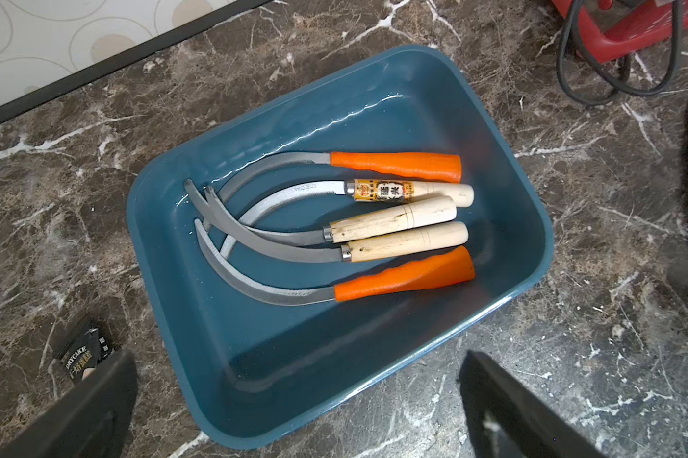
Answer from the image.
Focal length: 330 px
In the photo, the small dark packet at (x=86, y=349) is found to the left of the gripper.
The small dark packet at (x=86, y=349) lies ahead of the gripper tips, along the gripper axis, by 6.0 inches.
